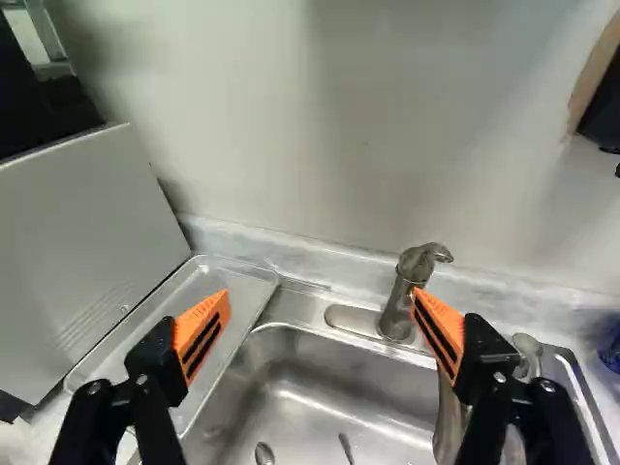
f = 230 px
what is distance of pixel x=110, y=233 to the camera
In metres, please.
0.376 m.
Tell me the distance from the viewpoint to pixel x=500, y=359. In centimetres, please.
10.7 cm.
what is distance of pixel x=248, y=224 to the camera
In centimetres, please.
53.2 cm.
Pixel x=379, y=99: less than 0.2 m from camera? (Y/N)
N.
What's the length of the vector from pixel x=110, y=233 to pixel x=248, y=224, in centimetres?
24.0 cm.
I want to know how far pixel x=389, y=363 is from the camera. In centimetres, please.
42.0 cm.
